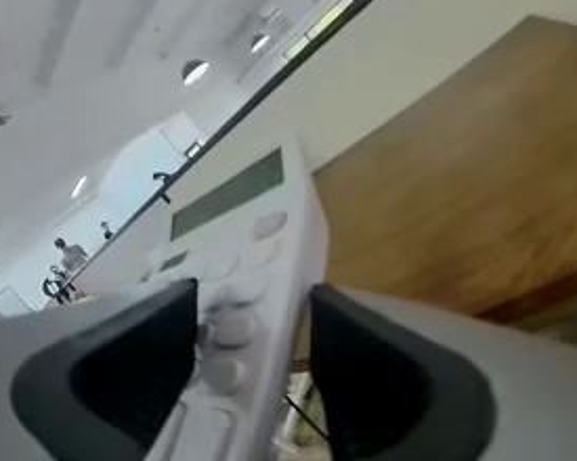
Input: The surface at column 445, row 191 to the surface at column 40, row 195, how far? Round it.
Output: 21 ft
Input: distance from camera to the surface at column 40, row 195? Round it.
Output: 16 ft
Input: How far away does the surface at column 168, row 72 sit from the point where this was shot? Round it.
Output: 17 ft
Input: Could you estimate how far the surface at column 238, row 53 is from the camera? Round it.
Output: 19 ft
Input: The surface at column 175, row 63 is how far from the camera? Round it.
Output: 17 ft
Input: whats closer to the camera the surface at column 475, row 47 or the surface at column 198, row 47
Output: the surface at column 475, row 47
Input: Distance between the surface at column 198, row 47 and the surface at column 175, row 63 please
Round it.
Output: 2 ft
